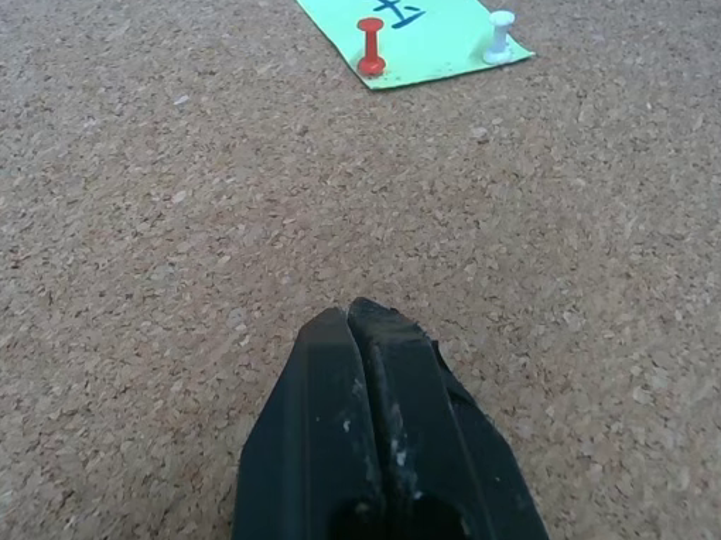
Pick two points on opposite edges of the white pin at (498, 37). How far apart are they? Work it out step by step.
True span ≈ 1.4 cm
Endpoints: (497, 64), (501, 11)
Apparent span = √((501 - 497)² + (64 - 11)²) = 53 px
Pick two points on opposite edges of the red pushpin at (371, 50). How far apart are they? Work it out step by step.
True span ≈ 1.5 cm
Endpoints: (371, 17), (371, 75)
Apparent span = 75 - 17 = 58 px
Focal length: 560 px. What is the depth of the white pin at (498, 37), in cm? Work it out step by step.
Depth = focal length × true span / apparent span = 560 × 1.4 / 53 = 14.8 cm
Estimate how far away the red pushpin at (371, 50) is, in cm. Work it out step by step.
Depth = focal length × true span / apparent span = 560 × 1.5 / 58 = 14.5 cm
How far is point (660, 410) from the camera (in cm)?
9.5
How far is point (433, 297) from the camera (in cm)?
10.9
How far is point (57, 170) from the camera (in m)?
0.13
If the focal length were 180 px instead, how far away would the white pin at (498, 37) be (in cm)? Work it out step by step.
Depth = focal length × true span / apparent span = 180 × 1.4 / 53 = 4.8 cm
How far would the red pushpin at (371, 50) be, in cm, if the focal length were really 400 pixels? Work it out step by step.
Depth = focal length × true span / apparent span = 400 × 1.5 / 58 = 10.3 cm
